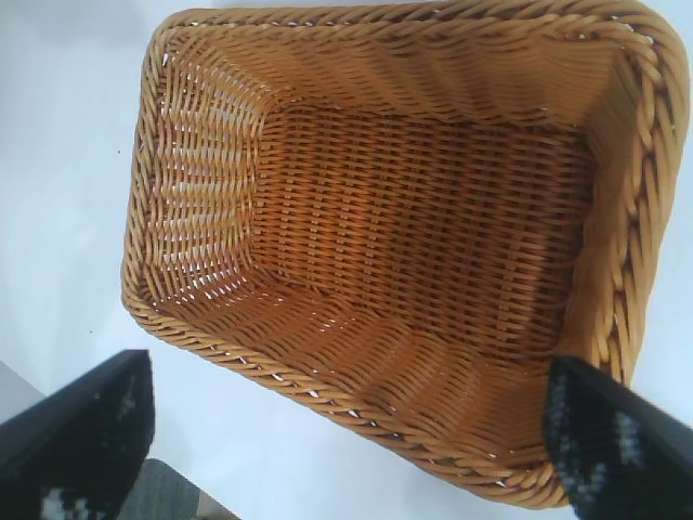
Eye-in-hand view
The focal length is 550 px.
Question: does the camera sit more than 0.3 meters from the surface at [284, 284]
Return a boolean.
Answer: True

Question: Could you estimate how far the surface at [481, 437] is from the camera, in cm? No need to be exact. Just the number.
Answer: 23

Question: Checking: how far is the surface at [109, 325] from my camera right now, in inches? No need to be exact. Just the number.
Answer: 20

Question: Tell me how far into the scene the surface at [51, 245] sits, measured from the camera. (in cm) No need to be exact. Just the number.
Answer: 55

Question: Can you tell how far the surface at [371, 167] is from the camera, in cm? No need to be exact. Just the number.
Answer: 33

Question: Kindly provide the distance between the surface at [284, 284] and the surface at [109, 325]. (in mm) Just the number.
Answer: 222

